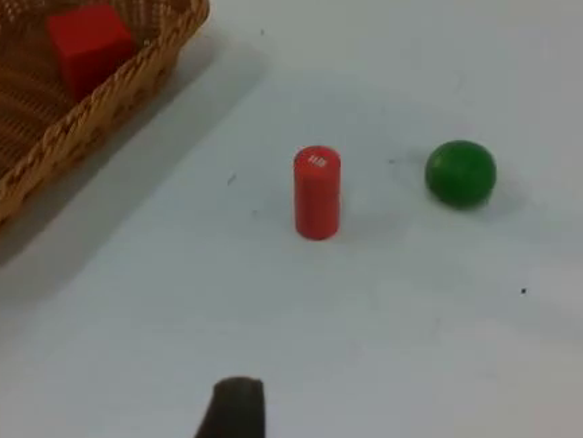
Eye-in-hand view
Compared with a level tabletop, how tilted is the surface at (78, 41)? approximately 4 degrees
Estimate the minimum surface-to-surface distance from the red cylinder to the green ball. approximately 6 cm
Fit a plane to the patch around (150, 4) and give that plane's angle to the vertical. approximately 14 degrees
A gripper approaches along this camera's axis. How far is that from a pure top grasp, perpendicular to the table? approximately 43 degrees
